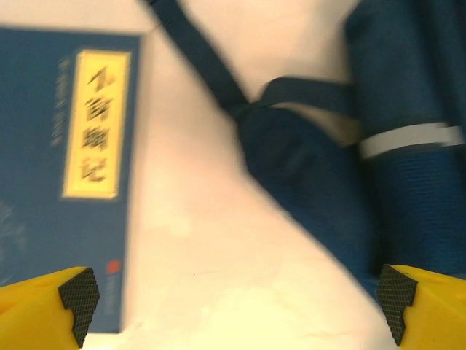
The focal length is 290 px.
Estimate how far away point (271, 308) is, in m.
0.18
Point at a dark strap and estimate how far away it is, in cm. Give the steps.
Position in the image: (212, 81)
Edge pixels: (189, 61), (210, 45)
Size in pixels = √((210 - 189)² + (61 - 45)²) = 26 px
Real size ≈ 1.9 cm
Distance = focal length × real size / size in pixels = 290 × 1.9 / 26 = 21.2 cm
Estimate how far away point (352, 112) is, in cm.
17.8
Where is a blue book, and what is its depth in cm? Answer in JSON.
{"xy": [66, 168], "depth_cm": 17.5}
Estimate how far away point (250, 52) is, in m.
0.20
